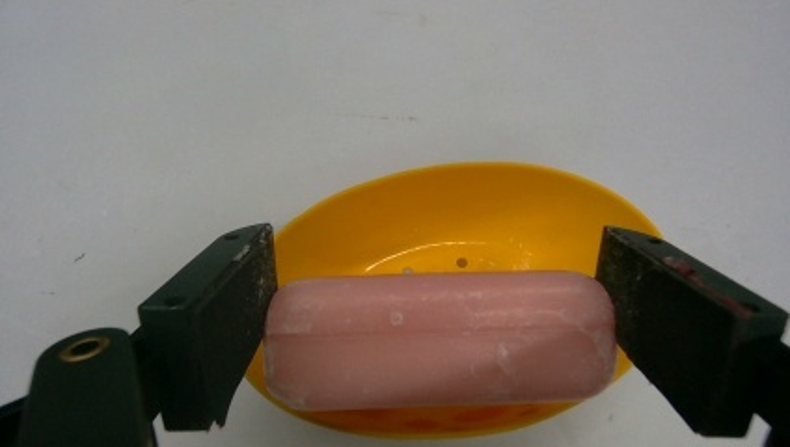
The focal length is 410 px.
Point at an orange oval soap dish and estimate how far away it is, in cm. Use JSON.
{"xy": [466, 211], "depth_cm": 13.3}
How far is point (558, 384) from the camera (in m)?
0.07
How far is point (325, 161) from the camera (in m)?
0.19
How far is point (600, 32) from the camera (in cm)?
23.5
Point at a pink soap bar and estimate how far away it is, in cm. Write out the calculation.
Location: (438, 339)
Endpoints: (437, 273), (442, 406)
Size in pixels = √((442 − 437)² + (406 − 273)²) = 133 px
Physical size ≈ 2.4 cm
Depth = focal length × physical size / size in pixels = 410 × 2.4 / 133 = 7.4 cm
